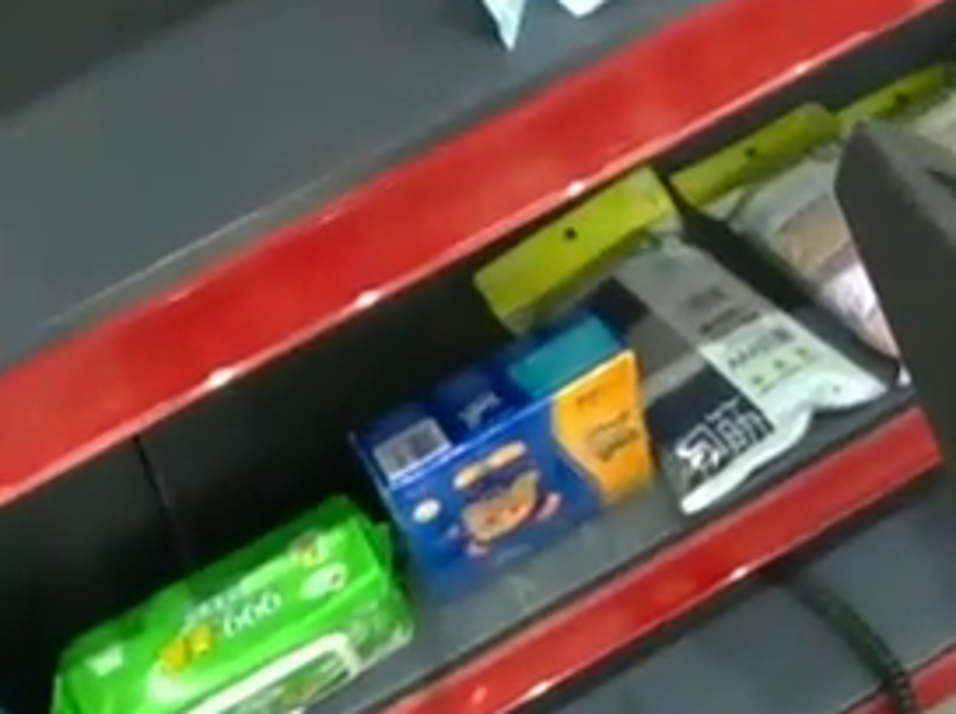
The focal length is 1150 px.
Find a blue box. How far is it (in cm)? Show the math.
Location: (506, 460)
Opposite edges: (393, 517), (639, 384)
Apparent size = √((639 - 393)² + (517 - 384)²) = 280 px
Actual size ≈ 15.7 cm
Distance = focal length × actual size / apparent size = 1150 × 15.7 / 280 = 64.5 cm
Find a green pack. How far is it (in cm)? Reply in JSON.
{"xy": [257, 638], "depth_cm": 60.7}
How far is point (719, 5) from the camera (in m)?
0.40
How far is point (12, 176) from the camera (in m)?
0.43
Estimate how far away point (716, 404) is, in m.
0.70
